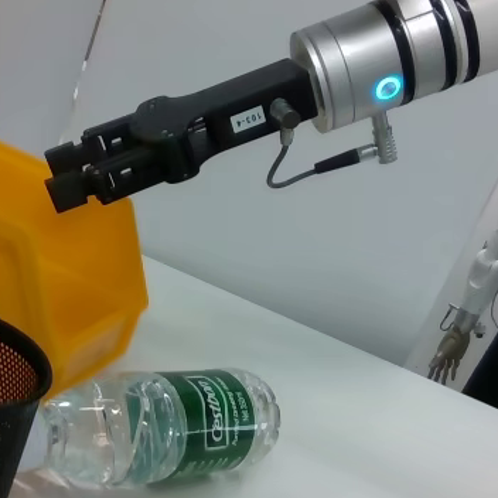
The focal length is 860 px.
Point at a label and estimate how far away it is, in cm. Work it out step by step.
Position in the image: (217, 401)
Opposite edges: (205, 371), (214, 471)
Span in the image = sqrt((214 - 205)^2 + (471 - 371)^2) = 100 px
Actual span ≈ 5.6 cm
Distance = focal length * actual span / span in the image = 860 * 5.6 / 100 = 48.2 cm
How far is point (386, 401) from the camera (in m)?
0.710
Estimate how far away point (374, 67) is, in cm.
42.8
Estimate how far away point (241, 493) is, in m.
0.501
